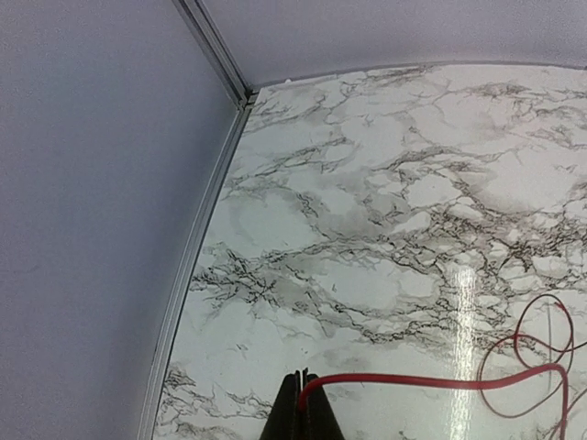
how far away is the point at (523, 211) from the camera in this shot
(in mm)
Around 255 mm.
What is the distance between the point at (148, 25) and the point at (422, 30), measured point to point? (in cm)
~40.6 cm
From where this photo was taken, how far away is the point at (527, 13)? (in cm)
I'd estimate 29.7 cm.
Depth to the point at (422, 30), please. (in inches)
Around 15.2 in.
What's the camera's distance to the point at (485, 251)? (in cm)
25.3 cm or so.
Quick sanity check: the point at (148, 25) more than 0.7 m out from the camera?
No
